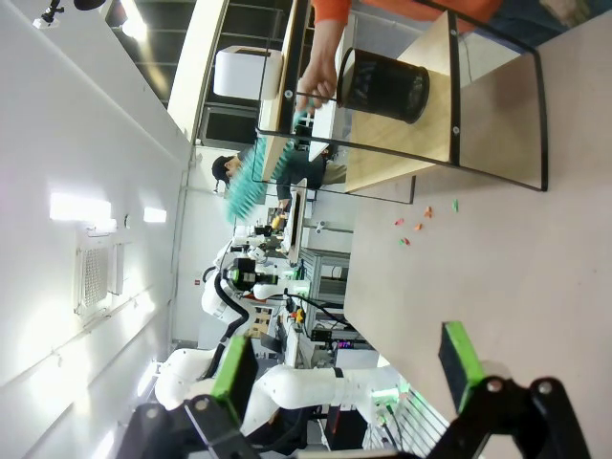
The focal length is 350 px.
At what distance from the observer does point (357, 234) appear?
3.556ft

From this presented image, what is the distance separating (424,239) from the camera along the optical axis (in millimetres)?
661

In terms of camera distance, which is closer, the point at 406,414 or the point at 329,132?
the point at 406,414

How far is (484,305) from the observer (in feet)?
1.502

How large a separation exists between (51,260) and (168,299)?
13.011 feet

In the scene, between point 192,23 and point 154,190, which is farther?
point 192,23

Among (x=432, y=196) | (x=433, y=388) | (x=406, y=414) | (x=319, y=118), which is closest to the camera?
(x=433, y=388)

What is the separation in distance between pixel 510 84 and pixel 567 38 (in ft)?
0.436

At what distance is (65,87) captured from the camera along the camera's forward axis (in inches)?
72.38

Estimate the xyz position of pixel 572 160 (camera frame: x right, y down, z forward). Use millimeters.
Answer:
(316, -91, 307)

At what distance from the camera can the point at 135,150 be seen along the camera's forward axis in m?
3.396

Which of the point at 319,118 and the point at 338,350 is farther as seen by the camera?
the point at 338,350

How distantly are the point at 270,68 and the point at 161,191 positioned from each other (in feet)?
15.490

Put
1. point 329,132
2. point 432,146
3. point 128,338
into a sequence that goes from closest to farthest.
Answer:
point 432,146, point 329,132, point 128,338

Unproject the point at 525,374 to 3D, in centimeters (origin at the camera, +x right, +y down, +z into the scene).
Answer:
(28.2, 16.9, 34.7)

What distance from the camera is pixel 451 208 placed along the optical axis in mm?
572

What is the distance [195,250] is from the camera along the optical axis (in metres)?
6.039

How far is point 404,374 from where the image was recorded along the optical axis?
2.186 feet

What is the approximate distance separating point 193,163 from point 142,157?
2.227 metres

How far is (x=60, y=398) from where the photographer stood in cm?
207.5

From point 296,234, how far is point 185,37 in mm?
4652

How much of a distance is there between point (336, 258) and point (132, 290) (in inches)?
105.38

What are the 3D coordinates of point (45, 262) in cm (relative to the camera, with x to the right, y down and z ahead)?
(-173.9, 16.3, 194.4)
